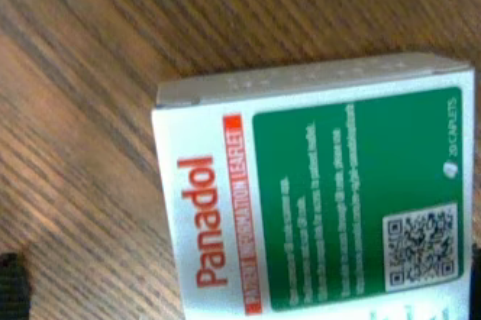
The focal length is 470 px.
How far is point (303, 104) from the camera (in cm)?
6.9
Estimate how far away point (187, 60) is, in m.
0.09
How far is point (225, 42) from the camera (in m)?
0.09
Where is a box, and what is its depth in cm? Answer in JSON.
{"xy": [315, 152], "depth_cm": 7.1}
